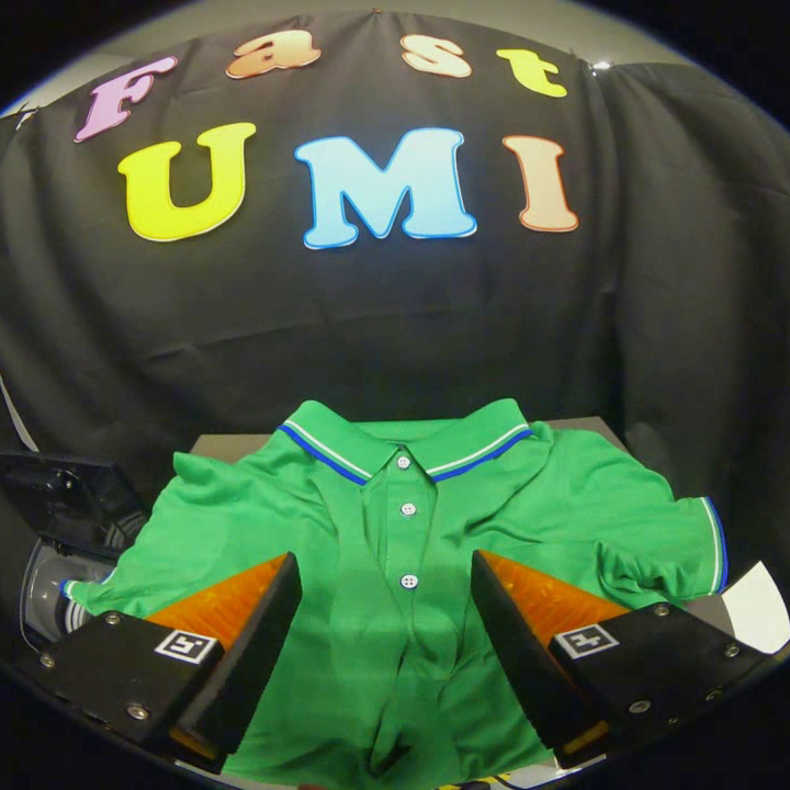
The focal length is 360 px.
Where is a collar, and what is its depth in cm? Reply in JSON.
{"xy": [451, 446], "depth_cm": 24.6}
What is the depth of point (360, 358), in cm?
78.1
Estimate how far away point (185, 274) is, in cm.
62.2
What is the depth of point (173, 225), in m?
0.563
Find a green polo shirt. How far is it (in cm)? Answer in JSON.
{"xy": [377, 497], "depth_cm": 22.2}
